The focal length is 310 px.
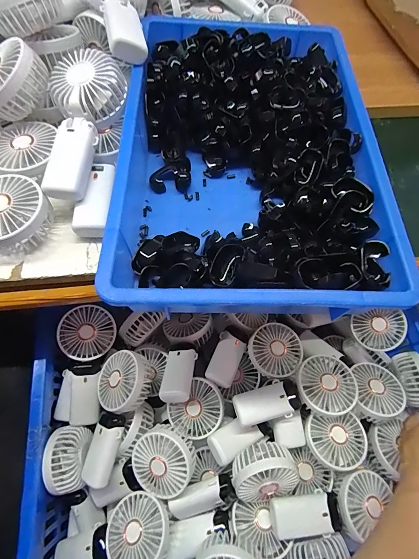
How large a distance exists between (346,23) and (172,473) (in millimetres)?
850

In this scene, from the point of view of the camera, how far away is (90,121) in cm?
35.0

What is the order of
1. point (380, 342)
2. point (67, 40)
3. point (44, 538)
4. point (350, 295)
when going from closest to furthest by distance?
point (350, 295) < point (67, 40) < point (44, 538) < point (380, 342)

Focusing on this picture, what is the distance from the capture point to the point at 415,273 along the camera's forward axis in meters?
0.276

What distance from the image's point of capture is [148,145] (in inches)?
16.01

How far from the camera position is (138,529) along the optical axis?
0.417 meters

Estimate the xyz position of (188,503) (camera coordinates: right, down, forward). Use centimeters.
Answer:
(-2.9, 31.0, 43.2)

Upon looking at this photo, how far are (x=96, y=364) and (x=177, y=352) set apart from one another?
136 millimetres

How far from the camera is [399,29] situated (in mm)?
509

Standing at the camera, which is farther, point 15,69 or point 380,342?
point 380,342

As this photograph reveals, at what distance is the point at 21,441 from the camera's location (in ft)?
1.408

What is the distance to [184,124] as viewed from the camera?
39.2 centimetres

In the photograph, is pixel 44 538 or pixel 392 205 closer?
pixel 392 205

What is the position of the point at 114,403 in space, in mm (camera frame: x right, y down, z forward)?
(-138, 179, 449)

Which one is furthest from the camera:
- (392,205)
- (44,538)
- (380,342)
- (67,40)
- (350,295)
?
(380,342)

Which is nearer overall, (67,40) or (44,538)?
(67,40)

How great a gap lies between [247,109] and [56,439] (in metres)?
0.533

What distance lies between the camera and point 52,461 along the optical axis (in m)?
0.435

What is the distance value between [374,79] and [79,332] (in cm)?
65.5

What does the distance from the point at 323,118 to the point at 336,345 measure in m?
0.405

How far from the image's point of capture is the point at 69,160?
333 mm

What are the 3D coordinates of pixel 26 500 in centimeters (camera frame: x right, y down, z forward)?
(-23.6, 28.5, 40.5)

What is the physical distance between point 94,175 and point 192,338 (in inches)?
11.37
